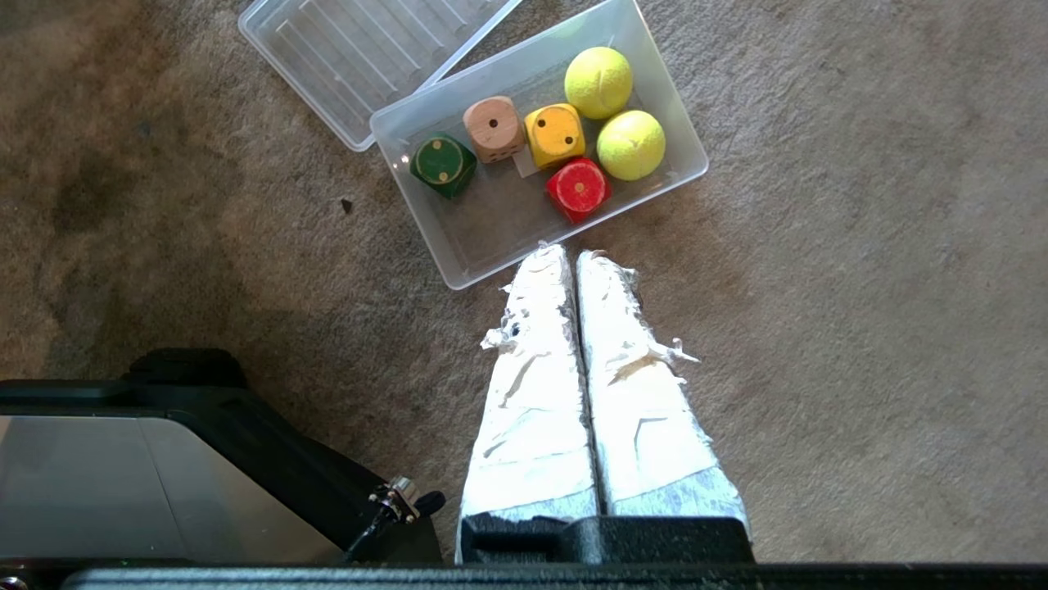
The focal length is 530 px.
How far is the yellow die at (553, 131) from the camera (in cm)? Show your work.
Real size ≈ 5.3 cm
Edge pixels: (547, 107), (562, 160)
Size in pixels = sqrt((562 - 547)^2 + (160 - 107)^2) = 55 px
Depth = focal length * real size / size in pixels = 530 * 5.3 / 55 = 51.1 cm
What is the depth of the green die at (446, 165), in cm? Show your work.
Real size ≈ 5.7 cm
Edge pixels: (419, 147), (468, 181)
Size in pixels = sqrt((468 - 419)^2 + (181 - 147)^2) = 60 px
Depth = focal length * real size / size in pixels = 530 * 5.7 / 60 = 50.4 cm
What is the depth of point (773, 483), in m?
0.580
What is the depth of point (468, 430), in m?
0.578
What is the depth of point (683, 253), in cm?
56.4
